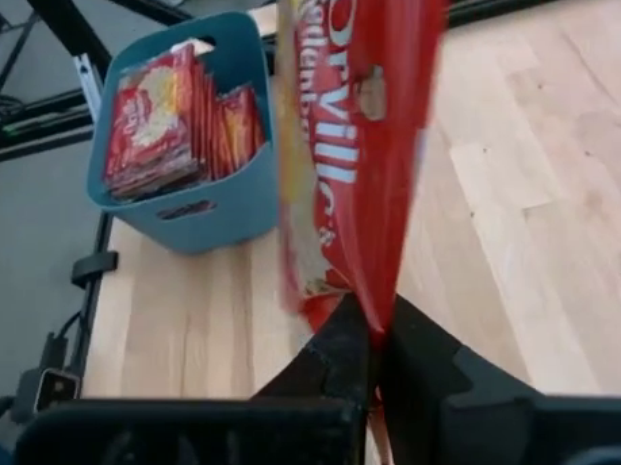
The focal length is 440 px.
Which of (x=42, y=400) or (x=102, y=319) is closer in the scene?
(x=42, y=400)

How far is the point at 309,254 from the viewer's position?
12.5cm

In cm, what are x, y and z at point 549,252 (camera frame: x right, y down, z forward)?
(22.0, 1.8, 39.6)

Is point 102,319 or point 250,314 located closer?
point 250,314

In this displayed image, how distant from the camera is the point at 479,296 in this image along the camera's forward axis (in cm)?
39.2

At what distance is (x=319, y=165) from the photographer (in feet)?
0.363

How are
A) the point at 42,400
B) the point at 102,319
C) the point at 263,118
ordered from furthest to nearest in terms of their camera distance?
the point at 263,118 → the point at 102,319 → the point at 42,400

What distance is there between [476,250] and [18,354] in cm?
166.4

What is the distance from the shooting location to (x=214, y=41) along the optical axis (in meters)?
0.551

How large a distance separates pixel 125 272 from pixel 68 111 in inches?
13.94

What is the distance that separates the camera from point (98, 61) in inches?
23.29

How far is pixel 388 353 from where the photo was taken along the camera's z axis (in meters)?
0.081

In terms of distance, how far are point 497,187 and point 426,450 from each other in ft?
1.407

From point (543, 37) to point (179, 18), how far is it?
1.504 ft

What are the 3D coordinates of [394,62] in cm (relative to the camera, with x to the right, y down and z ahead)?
(1.7, -3.3, 8.6)

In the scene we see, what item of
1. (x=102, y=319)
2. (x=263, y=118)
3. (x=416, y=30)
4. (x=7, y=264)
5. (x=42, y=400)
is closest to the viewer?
(x=416, y=30)

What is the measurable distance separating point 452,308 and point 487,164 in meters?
0.170

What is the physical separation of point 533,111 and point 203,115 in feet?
1.196

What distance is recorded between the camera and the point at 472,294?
0.394 m

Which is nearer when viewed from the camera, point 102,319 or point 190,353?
point 190,353

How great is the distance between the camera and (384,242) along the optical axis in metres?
0.092

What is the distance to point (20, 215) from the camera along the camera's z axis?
191.7cm

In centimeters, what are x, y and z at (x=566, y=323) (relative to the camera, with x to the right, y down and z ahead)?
(21.5, 7.7, 36.1)
